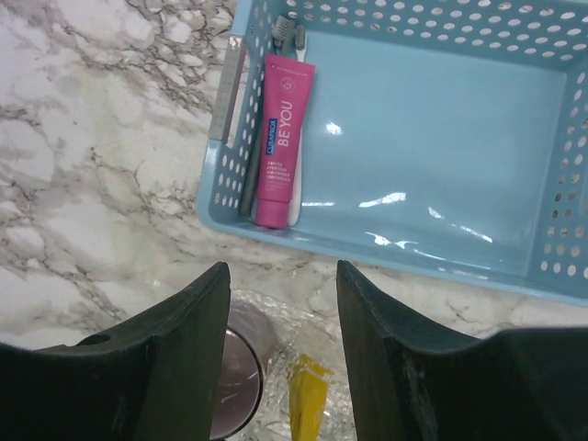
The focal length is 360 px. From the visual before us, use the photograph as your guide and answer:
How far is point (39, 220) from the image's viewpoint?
36.3cm

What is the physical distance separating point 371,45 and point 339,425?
14.05 inches

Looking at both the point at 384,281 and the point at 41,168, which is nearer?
the point at 384,281

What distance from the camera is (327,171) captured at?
0.34 meters

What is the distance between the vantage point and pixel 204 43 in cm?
35.3

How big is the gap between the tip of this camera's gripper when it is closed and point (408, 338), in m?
0.08

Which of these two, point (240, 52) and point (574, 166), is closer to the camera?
point (240, 52)

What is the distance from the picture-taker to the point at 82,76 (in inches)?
14.28

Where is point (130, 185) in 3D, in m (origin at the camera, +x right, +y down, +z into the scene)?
(-0.165, -0.038, 0.356)

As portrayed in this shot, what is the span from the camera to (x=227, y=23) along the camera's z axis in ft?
1.15

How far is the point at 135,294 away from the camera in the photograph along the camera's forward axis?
35.3 cm

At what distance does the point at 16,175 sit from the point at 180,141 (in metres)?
0.18

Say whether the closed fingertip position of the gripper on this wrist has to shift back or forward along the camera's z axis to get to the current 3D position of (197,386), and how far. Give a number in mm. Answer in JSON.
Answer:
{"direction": "back", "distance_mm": 51}

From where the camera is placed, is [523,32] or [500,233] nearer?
[523,32]

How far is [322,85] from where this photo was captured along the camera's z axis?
1.111ft

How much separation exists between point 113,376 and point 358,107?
32.2 centimetres

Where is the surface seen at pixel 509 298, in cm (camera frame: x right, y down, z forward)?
(19.3, 6.8, 32.3)

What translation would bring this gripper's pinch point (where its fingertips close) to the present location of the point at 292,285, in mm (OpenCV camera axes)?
(2, 39, 191)

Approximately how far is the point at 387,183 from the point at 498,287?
13.1 centimetres

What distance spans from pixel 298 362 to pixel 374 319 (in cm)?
21.9

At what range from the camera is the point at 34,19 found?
36.9 centimetres

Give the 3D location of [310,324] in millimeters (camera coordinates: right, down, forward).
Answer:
(13, 95, 337)

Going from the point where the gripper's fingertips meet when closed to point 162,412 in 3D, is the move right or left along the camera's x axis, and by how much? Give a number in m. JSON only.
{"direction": "left", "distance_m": 0.022}

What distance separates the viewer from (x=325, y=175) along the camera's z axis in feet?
1.10

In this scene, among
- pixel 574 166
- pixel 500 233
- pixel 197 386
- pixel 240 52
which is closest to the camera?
pixel 197 386

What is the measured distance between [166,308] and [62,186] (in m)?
0.34

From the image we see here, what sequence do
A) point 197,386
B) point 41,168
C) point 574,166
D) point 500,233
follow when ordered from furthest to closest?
point 41,168
point 500,233
point 574,166
point 197,386
